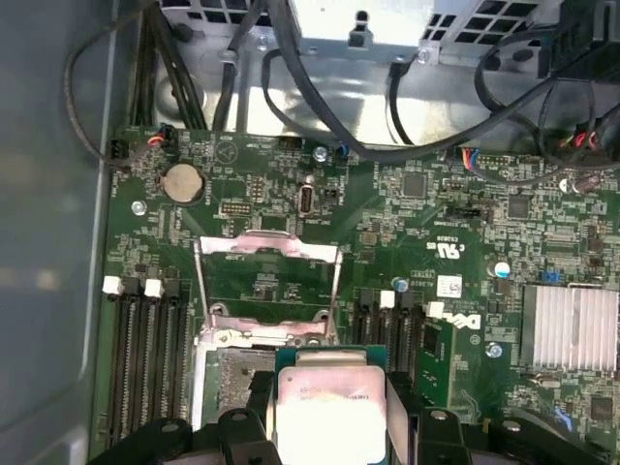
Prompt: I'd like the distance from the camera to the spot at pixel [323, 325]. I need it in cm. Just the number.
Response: 19.9

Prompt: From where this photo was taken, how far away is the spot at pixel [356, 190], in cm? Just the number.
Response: 20.7

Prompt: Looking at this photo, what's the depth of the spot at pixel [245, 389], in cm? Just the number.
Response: 19.7

